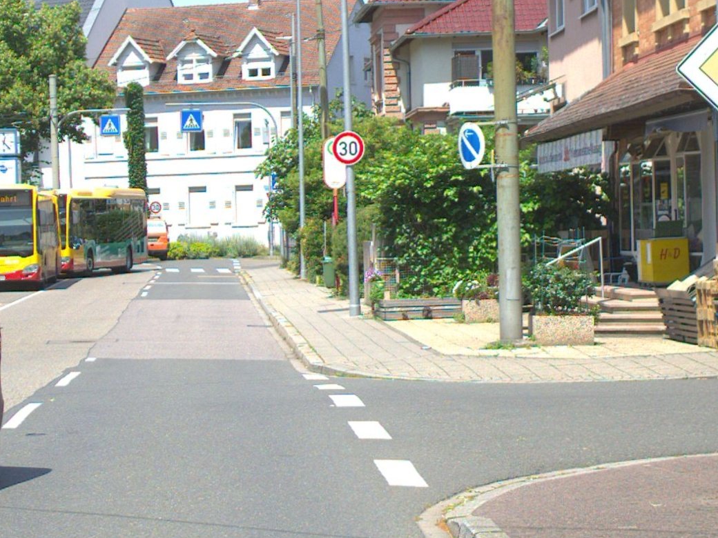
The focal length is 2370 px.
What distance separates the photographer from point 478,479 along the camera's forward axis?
51.9 feet

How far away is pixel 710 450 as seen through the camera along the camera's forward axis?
17.9 meters

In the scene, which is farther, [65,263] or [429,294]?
[65,263]

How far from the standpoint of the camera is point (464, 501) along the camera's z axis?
14.8m

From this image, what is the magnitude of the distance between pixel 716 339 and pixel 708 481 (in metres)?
15.5

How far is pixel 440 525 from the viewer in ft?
43.7

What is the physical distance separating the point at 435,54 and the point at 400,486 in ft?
207

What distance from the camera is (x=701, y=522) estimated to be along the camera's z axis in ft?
40.0

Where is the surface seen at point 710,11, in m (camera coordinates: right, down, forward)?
(5.20, -3.80, 35.44)

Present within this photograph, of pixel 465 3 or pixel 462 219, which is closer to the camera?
pixel 462 219

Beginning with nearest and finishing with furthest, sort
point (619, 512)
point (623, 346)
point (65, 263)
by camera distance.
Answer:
point (619, 512) → point (623, 346) → point (65, 263)

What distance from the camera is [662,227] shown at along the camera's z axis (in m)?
41.0

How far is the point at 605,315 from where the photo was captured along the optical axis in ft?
100

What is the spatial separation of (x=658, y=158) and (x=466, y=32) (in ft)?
112

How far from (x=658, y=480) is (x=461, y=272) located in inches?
1058

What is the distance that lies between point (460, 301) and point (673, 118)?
6.16 m

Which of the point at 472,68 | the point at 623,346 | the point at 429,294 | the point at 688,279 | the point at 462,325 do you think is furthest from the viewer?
the point at 472,68

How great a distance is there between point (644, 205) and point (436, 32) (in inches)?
1306

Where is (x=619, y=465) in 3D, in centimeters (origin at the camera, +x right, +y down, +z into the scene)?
(186, 140, 1700)

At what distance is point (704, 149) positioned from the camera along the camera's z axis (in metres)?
35.0

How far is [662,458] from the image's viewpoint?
17.5 m

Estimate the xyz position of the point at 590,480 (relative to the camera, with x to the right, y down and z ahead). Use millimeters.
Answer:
(1532, 1393, 15760)

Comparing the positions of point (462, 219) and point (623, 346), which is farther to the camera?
point (462, 219)
